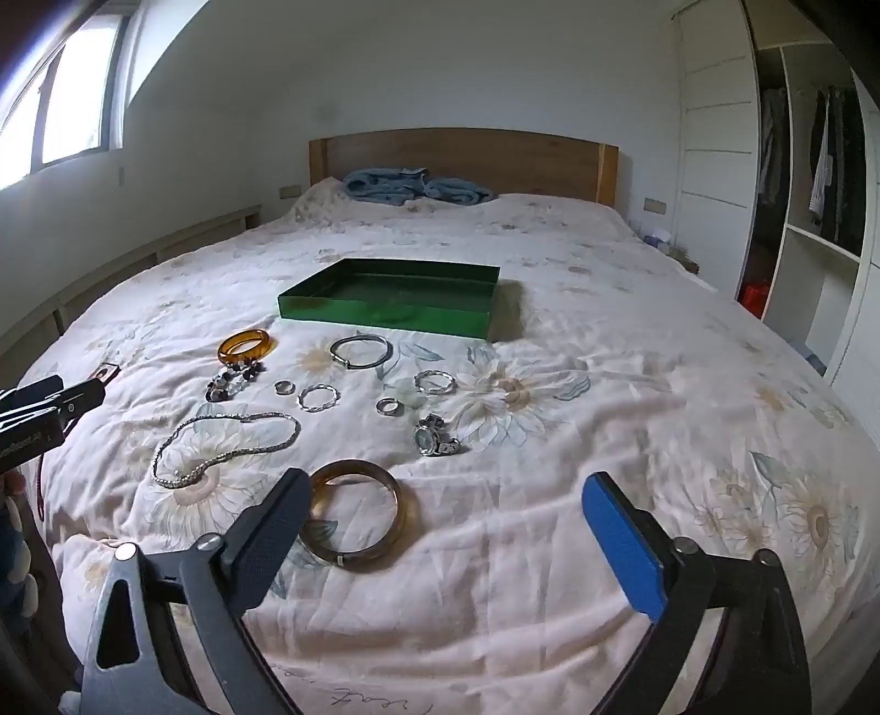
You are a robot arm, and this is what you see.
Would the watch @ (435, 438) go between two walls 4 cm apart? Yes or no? yes
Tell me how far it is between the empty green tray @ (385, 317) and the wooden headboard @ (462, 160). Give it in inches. 66.6
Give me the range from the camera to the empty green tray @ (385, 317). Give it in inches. 16.4
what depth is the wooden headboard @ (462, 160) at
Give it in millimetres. 1652
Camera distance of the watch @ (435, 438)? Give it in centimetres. 26.6
